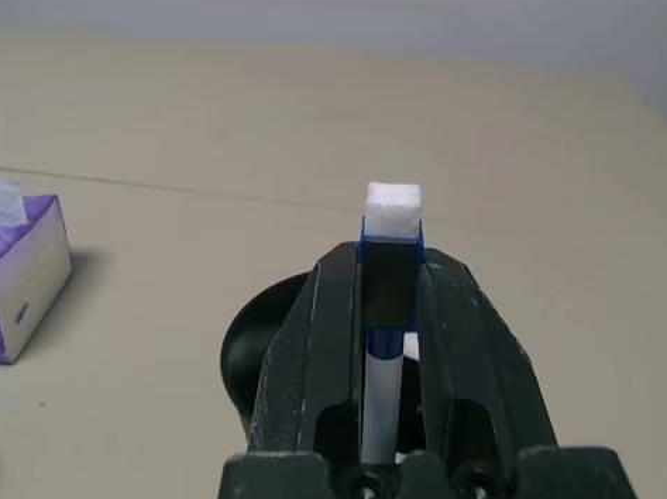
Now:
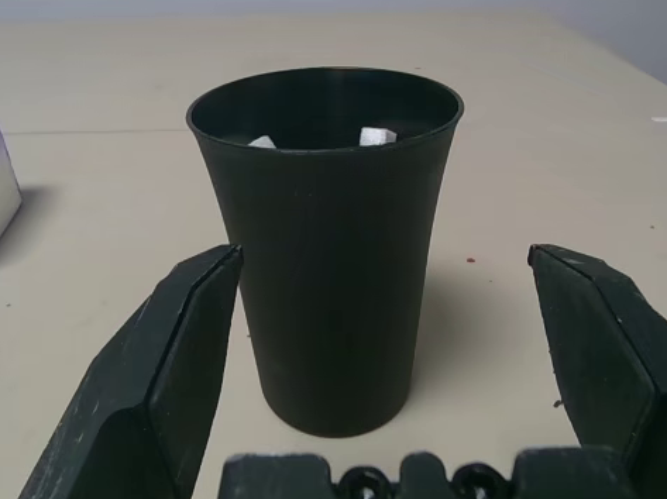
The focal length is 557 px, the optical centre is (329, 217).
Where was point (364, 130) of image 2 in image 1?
[404, 339]
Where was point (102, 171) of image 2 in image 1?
[152, 239]
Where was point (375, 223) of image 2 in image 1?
hidden
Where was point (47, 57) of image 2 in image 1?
[121, 80]
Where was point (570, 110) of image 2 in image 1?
[637, 223]
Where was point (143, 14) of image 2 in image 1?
[218, 36]
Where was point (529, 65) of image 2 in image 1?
[601, 154]
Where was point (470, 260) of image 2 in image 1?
hidden
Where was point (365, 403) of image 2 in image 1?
out of view
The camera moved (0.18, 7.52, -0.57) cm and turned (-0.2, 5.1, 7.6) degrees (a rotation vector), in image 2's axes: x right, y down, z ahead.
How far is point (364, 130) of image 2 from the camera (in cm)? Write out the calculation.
Match in image 1: (404, 339)
Lens distortion: small
With the camera's turn undone = (404, 339) rotated by (0.2, -5.1, -7.6) degrees = (369, 328)
Parallax in y = 328 − 130 = 198 px
Pixels from centre = 328 − 217 = 111 px
Depth = (focal length × move down − pixels from centre × move ahead) ÷ parallax = (557 × 7.52 − 111 × (-0.57)) ÷ 198 = (4188.64 − (-63.27)) ÷ 198 = 4251.91 ÷ 198 = 21.5 cm
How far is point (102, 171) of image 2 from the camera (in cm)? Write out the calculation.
Match in image 1: (152, 239)
Lens distortion: small
With the camera's turn undone = (152, 239) rotated by (0.2, -5.1, -7.6) degrees = (100, 265)
Parallax in y = 265 − 171 = 94 px
Pixels from centre = 265 − 217 = 48 px
Depth = (focal length × move down − pixels from centre × move ahead) ÷ parallax = (557 × 7.52 − 48 × (-0.57)) ÷ 94 = (4188.64 − (-27.36)) ÷ 94 = 4216 ÷ 94 = 44.9 cm
